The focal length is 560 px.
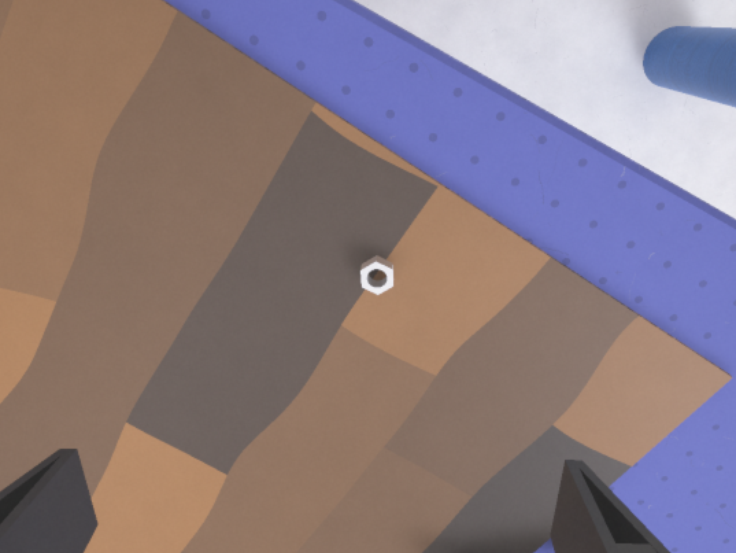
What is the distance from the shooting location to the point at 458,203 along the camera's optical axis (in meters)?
0.163

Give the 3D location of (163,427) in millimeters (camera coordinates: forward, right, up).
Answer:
(205, -74, -55)

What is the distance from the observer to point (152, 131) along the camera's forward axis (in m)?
0.160

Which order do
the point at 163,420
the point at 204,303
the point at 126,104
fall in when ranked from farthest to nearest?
the point at 163,420 → the point at 204,303 → the point at 126,104

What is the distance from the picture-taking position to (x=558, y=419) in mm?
193

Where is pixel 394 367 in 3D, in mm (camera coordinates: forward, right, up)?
(188, 9, -30)

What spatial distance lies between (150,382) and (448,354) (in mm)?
104

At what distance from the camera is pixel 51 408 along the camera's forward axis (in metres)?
0.205

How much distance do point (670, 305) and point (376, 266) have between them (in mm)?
94

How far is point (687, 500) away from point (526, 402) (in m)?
0.079

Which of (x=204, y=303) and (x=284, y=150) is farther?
(x=204, y=303)

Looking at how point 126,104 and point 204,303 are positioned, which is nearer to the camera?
point 126,104

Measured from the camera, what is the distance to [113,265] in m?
0.179

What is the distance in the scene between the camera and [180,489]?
0.218 m

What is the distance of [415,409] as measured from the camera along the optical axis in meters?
0.195

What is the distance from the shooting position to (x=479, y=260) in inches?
6.68

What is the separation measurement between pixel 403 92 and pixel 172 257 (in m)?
0.087
